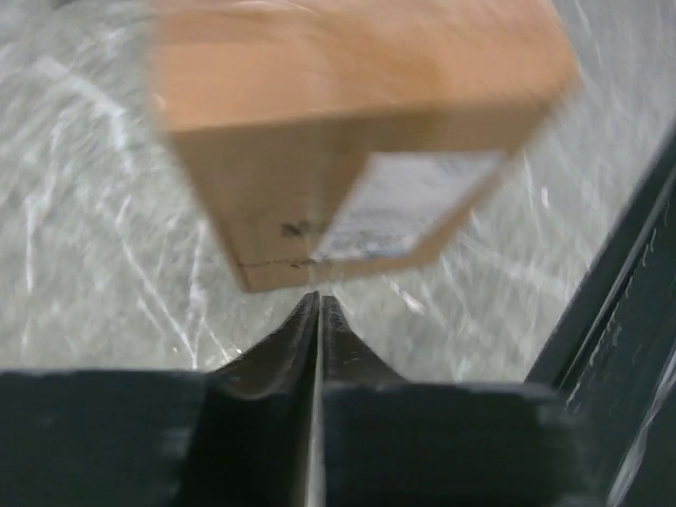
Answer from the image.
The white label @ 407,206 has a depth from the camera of 24 cm.
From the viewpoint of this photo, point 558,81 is 16 cm away.
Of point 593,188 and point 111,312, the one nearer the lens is point 111,312.
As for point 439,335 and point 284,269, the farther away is point 439,335.
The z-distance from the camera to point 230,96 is 15 cm.
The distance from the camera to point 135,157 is 37 cm.
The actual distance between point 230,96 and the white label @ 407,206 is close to 12 cm.
